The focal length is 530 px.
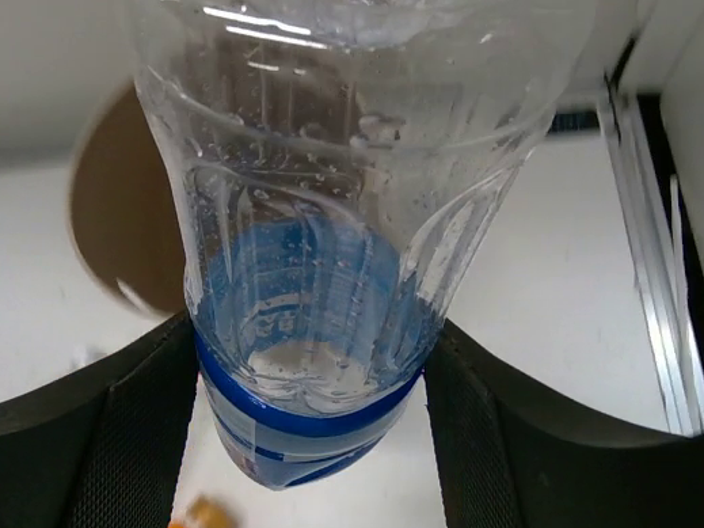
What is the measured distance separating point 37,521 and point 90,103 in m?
0.64

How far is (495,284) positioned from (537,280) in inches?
1.52

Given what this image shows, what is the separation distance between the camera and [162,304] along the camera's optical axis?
325mm

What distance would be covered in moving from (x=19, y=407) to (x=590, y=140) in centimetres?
56.8

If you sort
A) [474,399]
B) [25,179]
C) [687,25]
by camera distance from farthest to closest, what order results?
1. [25,179]
2. [687,25]
3. [474,399]

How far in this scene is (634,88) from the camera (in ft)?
1.89

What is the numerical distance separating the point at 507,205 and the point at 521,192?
0.02 m

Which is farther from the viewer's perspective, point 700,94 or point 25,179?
point 25,179

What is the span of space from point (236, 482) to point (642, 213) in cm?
46.4

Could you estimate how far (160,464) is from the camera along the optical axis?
11.2 centimetres

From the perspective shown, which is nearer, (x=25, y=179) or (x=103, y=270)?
(x=103, y=270)

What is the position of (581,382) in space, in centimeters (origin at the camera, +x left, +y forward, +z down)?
(-20.0, 46.7, 10.3)

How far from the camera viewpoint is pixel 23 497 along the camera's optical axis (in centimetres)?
6.3

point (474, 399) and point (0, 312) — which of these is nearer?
point (474, 399)

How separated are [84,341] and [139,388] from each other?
524mm

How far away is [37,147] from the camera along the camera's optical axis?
2.184ft

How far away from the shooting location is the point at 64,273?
593 mm

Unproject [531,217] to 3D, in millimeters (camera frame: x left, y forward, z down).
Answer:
(-175, 526, -45)

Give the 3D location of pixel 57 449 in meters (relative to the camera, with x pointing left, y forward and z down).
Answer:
(0.041, 0.071, 0.026)

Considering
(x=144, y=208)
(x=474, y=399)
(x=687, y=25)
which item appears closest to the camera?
(x=474, y=399)

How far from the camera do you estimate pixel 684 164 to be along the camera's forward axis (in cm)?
54.3

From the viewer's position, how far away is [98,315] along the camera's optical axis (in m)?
0.57

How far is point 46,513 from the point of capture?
0.07 metres
